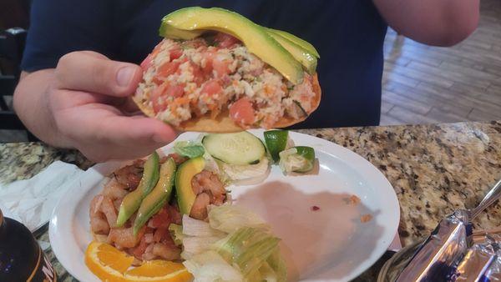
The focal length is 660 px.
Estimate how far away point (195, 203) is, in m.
0.584
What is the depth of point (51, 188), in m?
0.635
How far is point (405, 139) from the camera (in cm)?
72.4
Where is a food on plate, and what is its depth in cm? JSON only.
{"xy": [227, 73], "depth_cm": 47.8}
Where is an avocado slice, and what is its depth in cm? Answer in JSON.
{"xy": [239, 32], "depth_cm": 48.0}
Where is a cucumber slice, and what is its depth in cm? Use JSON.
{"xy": [235, 148], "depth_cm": 68.9}
